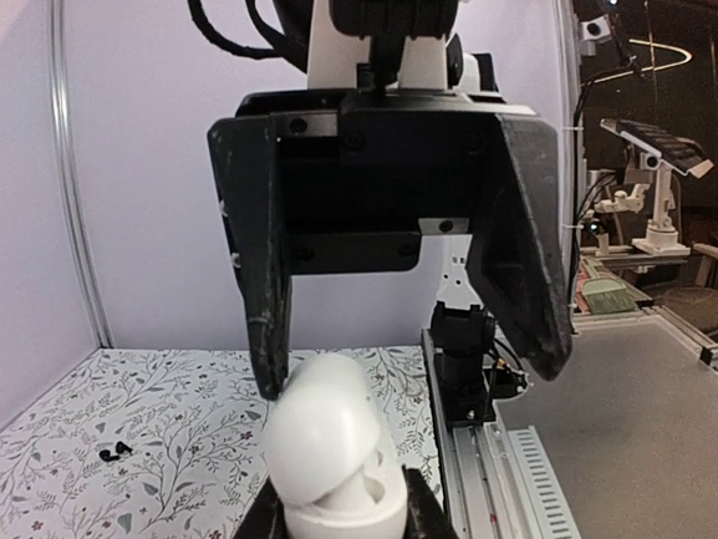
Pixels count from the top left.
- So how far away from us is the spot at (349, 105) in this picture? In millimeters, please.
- The spot at (349, 105) appears at a camera distance of 128mm.
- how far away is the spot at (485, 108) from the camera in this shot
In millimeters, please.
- Seen from the camera, the spot at (485, 108) lies at a depth of 128mm.
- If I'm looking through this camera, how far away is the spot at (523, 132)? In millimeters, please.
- The depth at the spot at (523, 132) is 121mm.
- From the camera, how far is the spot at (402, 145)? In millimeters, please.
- The distance between the lens and the spot at (402, 145) is 131mm.
